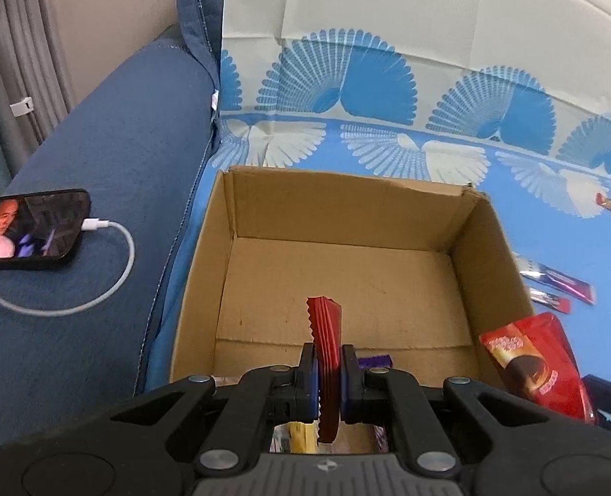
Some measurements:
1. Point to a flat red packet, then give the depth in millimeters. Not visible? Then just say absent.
(326, 368), 119 millimetres
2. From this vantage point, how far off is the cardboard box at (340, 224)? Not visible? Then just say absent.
414 millimetres
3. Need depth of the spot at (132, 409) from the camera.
75 millimetres
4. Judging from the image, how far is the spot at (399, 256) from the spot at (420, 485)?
395 millimetres
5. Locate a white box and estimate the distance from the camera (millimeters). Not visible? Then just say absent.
absent
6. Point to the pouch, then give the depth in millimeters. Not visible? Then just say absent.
(539, 368), 167 millimetres
